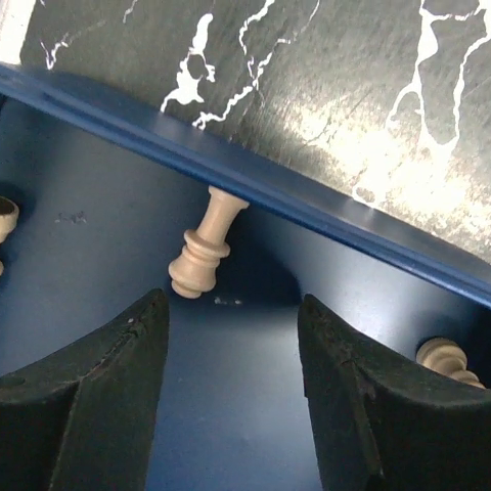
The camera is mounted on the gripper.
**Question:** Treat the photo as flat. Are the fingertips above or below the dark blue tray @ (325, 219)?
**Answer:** Below.

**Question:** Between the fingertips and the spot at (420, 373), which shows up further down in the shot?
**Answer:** The spot at (420, 373).

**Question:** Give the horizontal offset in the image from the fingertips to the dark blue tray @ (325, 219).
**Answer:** 2.0 cm right.

